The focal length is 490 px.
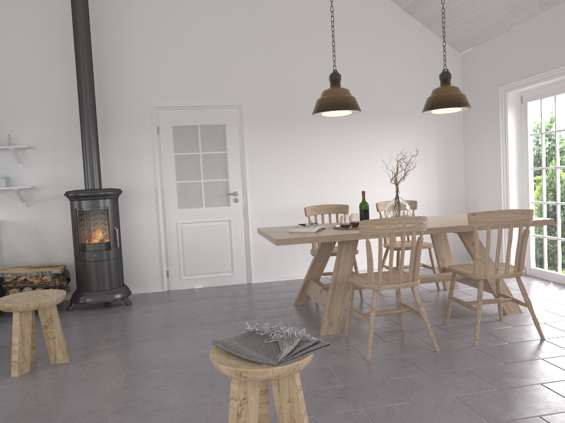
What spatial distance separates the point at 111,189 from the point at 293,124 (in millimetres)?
2163

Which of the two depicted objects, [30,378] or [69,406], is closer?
[69,406]

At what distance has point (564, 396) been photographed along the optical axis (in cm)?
248

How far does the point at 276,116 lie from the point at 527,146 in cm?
276

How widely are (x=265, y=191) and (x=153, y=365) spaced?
284 cm

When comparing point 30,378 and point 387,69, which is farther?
point 387,69

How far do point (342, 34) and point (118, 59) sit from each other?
101 inches

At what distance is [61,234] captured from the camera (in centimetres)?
529

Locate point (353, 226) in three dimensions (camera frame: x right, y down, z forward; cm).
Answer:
(62, 13, 423)

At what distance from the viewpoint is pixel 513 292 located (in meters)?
4.64

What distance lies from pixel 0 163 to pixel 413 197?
15.4 ft

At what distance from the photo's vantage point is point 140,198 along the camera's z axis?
5.43 metres

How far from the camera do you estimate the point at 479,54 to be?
5685 millimetres

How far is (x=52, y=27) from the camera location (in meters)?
5.17

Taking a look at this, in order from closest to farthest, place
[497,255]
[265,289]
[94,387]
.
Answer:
[94,387] → [497,255] → [265,289]

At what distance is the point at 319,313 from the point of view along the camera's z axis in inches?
168

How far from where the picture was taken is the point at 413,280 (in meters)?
3.27

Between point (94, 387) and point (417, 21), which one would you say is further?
point (417, 21)

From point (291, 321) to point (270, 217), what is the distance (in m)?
1.86

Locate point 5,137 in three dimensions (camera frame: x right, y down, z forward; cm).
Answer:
(-291, -77, 514)

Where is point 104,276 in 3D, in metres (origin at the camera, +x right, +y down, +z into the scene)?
(-1.76, 0.64, 4.84)

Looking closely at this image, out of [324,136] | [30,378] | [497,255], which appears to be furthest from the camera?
[324,136]

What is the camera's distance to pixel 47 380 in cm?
305
